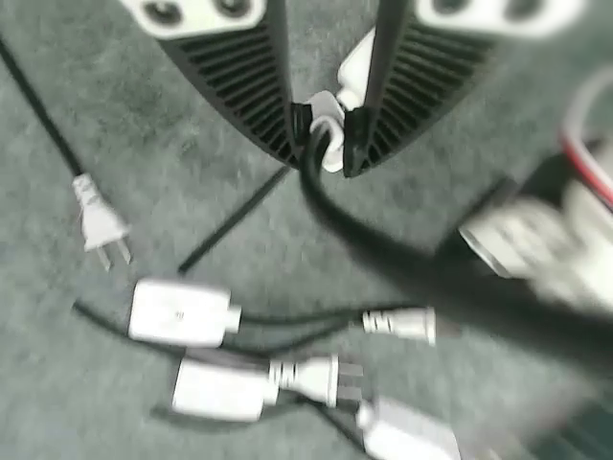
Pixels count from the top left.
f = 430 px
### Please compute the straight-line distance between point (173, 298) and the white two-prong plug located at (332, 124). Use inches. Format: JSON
{"result_in": 5.9}

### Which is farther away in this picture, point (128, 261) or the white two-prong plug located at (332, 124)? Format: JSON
{"result": "point (128, 261)"}

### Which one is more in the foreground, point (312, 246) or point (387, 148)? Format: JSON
{"result": "point (387, 148)"}

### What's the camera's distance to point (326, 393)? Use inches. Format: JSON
{"result_in": 9.7}

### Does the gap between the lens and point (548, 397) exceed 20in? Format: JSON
{"result": false}

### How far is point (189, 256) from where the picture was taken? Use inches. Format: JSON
{"result_in": 10.4}

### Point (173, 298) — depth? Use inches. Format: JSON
{"result_in": 9.2}

